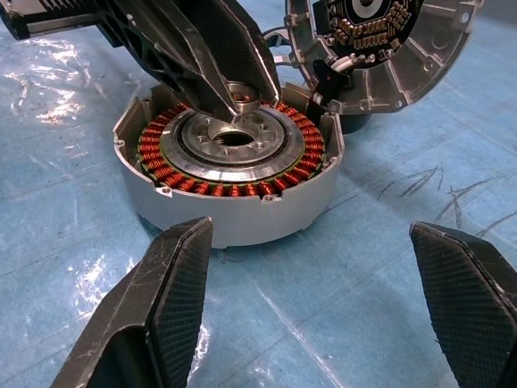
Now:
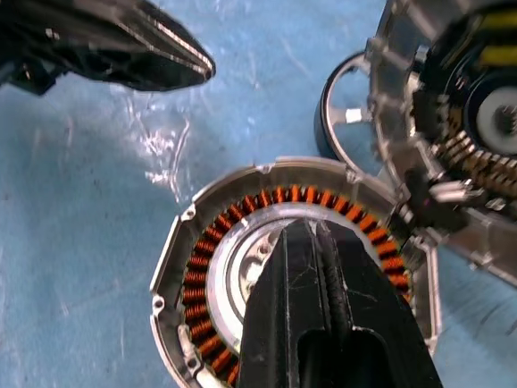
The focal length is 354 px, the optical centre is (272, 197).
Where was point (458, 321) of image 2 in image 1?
[365, 191]
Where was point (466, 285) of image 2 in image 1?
[369, 171]
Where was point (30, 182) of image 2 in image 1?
out of view
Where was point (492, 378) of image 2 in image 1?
[391, 220]
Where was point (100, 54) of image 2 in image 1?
moved
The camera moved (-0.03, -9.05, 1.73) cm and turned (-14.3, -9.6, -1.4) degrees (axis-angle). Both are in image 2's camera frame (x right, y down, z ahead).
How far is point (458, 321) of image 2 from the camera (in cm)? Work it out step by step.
Same point in image 1: (365, 191)
Lens distortion: small
Without the rotation = (365, 191) rotated by (14.3, 9.6, 1.4) degrees = (438, 100)
Parallax in y = 100 − 321 = -221 px
Pixels from centre = 100 − 197 = -97 px
Depth = (focal length × move down − pixels from centre × move ahead) / parallax = (354 × (-9.05) − (-97) × 1.73) / (-221) = (-3203.7 − (-167.81)) / (-221) = -3035.89 / (-221) = 13.7 cm
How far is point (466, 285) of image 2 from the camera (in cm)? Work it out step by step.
Same point in image 1: (369, 171)
Lens distortion: small
Without the rotation = (369, 171) rotated by (14.3, 9.6, 1.4) degrees = (446, 77)
Parallax in y = 77 − 285 = -208 px
Pixels from centre = 77 − 197 = -120 px
Depth = (focal length × move down − pixels from centre × move ahead) / parallax = (354 × (-9.05) − (-120) × 1.73) / (-208) = (-3203.7 − (-207.6)) / (-208) = -2996.1 / (-208) = 14.4 cm
